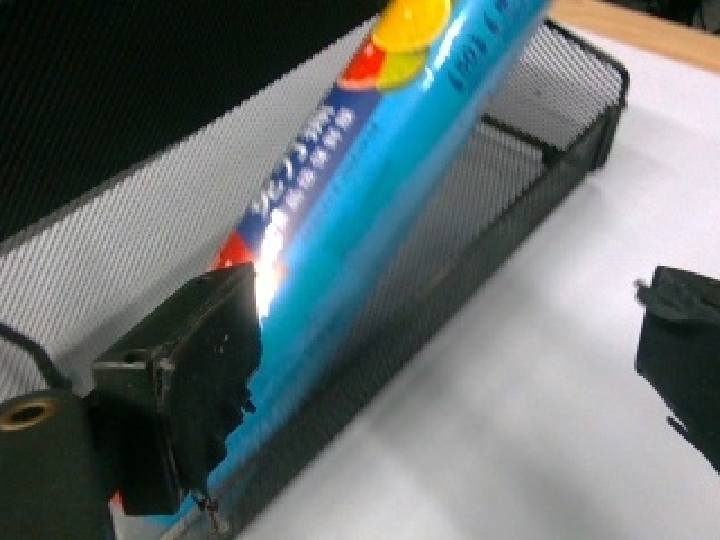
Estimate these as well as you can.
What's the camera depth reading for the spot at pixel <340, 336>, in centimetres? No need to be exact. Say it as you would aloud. Twenty centimetres.
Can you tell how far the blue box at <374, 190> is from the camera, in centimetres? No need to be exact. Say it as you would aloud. Eighteen centimetres.
